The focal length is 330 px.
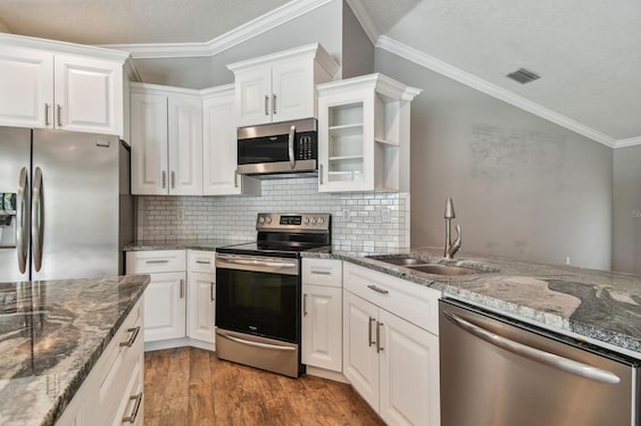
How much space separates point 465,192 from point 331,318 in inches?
104

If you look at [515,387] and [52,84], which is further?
[52,84]

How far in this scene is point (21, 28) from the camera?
2.95m

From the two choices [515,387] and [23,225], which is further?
[23,225]

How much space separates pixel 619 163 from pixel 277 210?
5.77 metres

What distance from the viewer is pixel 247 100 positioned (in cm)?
280

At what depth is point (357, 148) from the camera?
2.74 metres

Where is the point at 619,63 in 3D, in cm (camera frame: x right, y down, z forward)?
(296, -149, 340)

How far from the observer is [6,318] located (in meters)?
0.84

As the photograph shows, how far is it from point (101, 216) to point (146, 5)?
1835 mm

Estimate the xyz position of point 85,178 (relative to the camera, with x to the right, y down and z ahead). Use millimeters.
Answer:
(-1756, -254, 2420)

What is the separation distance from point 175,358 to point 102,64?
2.49m

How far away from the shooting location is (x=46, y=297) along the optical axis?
105 cm

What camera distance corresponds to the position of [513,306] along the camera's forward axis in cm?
106

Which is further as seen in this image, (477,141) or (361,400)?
(477,141)

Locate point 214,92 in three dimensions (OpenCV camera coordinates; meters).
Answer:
(-1.01, -1.14, 3.11)

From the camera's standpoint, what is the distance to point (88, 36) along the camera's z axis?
3.21m

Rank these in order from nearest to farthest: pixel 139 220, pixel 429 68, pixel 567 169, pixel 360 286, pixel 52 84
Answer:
1. pixel 360 286
2. pixel 52 84
3. pixel 139 220
4. pixel 429 68
5. pixel 567 169

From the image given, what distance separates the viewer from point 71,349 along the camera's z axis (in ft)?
2.20

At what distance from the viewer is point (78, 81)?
8.51 feet

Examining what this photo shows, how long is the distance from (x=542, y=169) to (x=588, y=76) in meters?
1.29

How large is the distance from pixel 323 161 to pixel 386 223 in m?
0.71

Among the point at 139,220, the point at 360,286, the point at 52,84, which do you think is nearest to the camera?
the point at 360,286
